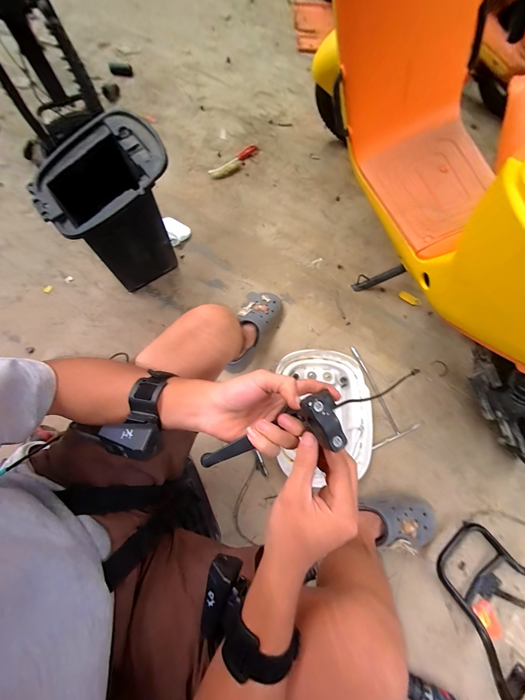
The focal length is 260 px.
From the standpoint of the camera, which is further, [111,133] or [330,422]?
[111,133]

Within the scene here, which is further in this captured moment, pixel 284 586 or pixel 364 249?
pixel 364 249

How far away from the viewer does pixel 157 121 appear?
0.963 m

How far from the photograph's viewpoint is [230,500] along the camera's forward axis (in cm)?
68.5

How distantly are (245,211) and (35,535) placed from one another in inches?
37.67

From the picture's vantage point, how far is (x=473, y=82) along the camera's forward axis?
3.565 ft

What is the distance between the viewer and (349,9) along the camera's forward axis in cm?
53.8

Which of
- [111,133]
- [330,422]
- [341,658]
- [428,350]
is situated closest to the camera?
[330,422]

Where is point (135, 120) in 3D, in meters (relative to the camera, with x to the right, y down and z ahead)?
(-0.271, -0.489, 0.560)

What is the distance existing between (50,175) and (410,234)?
85.0 centimetres

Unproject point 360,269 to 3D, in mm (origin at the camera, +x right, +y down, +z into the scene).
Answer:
(336, -277, 898)

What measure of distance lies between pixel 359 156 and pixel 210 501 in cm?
102.3

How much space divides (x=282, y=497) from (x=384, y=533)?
1.651 feet

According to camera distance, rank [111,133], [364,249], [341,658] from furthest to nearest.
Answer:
[364,249]
[111,133]
[341,658]

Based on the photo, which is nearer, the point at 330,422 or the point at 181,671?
the point at 330,422

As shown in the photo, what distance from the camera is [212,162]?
98.4 centimetres

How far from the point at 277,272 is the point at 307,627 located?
0.810 metres

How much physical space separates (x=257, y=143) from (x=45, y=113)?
2.294 feet

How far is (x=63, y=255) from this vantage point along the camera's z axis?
857mm

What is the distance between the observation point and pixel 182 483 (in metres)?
0.566

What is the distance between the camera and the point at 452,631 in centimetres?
60.8

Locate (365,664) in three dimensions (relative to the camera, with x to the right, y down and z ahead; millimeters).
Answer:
(99, 301, 251)

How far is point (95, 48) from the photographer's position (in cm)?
91.4
